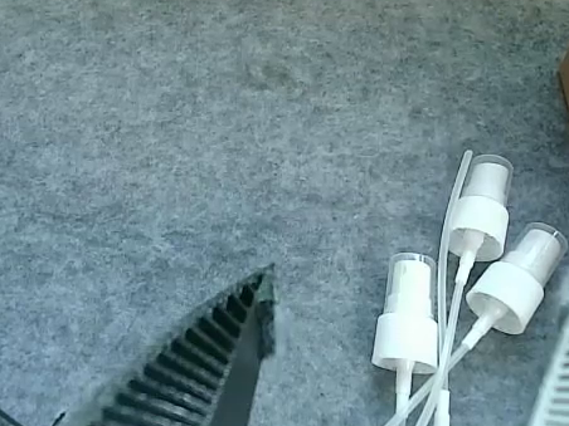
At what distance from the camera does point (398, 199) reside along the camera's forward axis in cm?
24.1

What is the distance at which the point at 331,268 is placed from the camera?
0.748 ft

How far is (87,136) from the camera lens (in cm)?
25.7

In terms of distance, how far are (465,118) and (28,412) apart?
0.706 ft

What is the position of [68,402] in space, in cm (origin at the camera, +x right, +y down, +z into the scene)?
(-7.7, 6.8, 20.7)

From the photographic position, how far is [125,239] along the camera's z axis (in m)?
0.234

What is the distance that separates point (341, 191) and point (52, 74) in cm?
15.0

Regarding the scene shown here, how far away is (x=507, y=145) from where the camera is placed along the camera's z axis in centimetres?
25.3

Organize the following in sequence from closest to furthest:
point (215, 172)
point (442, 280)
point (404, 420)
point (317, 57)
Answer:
point (404, 420) < point (442, 280) < point (215, 172) < point (317, 57)

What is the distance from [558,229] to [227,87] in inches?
6.26

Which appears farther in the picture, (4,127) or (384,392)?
(4,127)

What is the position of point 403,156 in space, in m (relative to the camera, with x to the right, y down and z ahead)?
(0.053, -0.025, 0.251)

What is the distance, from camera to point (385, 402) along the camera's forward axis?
20.6 centimetres

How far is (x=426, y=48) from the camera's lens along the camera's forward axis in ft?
0.912

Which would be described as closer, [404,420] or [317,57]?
[404,420]

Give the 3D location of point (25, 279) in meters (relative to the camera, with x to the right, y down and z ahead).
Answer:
(-0.102, 0.026, 0.227)

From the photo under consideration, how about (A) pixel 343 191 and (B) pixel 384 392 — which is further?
(A) pixel 343 191

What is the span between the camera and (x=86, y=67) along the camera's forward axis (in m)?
0.274

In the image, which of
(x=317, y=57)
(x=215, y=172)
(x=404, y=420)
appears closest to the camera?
(x=404, y=420)

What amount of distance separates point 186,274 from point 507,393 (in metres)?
0.128

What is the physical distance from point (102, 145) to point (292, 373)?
13.1 cm

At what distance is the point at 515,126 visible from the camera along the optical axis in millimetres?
258

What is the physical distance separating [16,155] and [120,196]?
0.052 meters
